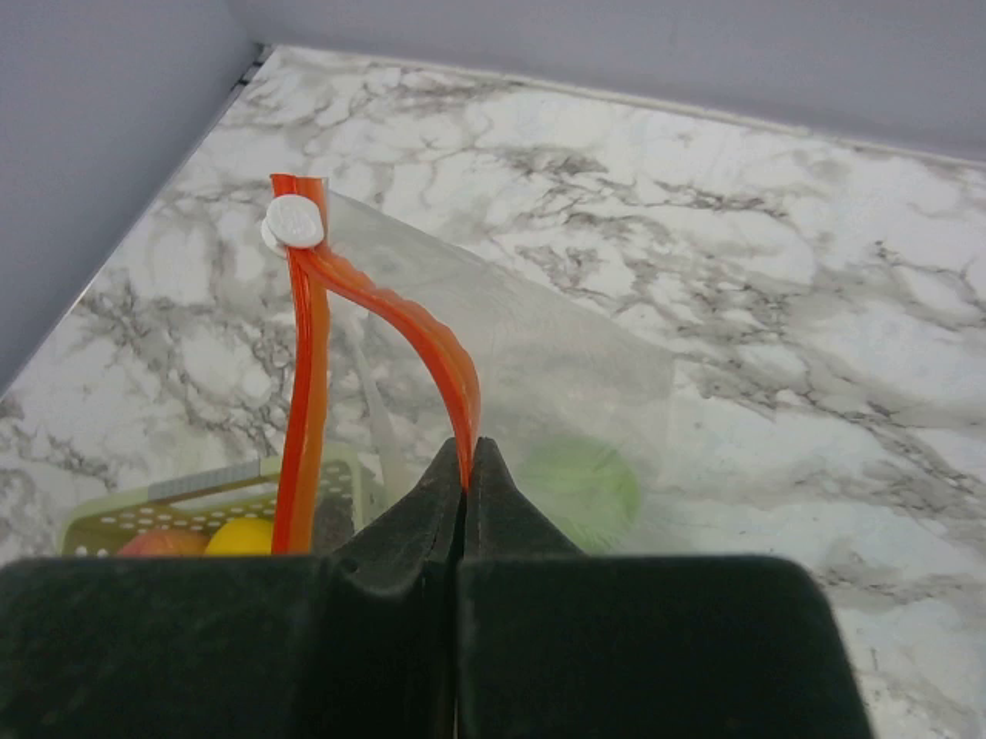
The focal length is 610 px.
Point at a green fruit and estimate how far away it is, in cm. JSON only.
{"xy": [580, 481], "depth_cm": 38.3}
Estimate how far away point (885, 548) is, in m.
0.339
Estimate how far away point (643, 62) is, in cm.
49.9
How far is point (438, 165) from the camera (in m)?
0.545
